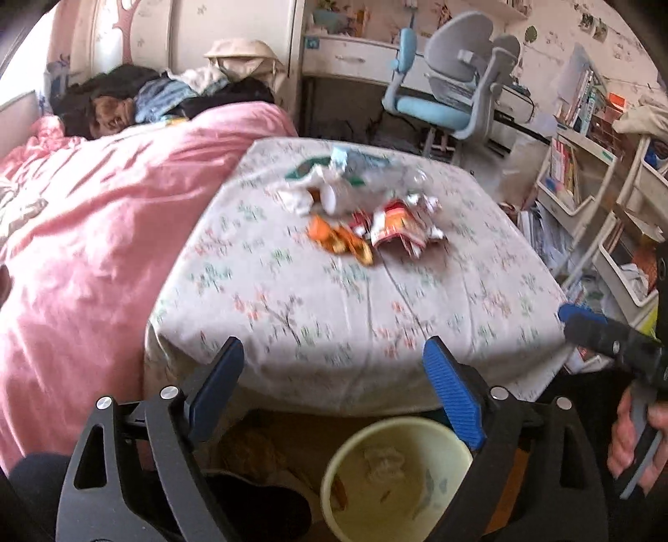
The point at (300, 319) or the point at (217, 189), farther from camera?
The point at (217, 189).

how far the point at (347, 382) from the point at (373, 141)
152 cm.

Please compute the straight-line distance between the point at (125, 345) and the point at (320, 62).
124 cm.

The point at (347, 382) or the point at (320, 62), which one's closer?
The point at (347, 382).

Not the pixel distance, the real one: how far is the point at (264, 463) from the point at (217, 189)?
47 cm.

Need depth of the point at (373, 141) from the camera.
143 cm.

